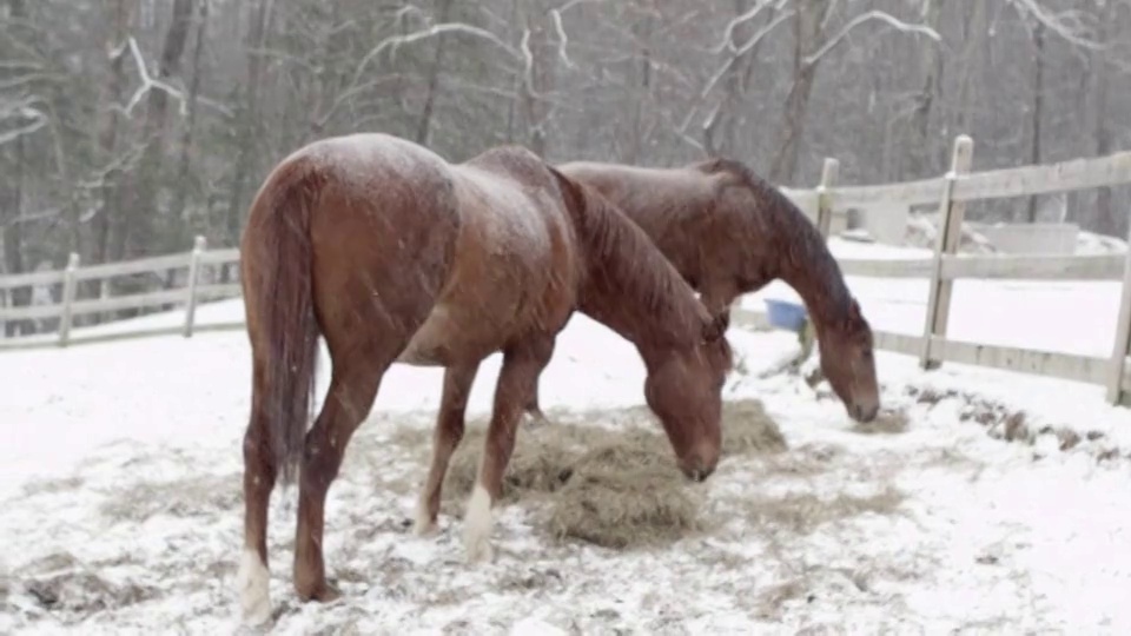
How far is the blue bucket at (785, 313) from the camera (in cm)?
736.3
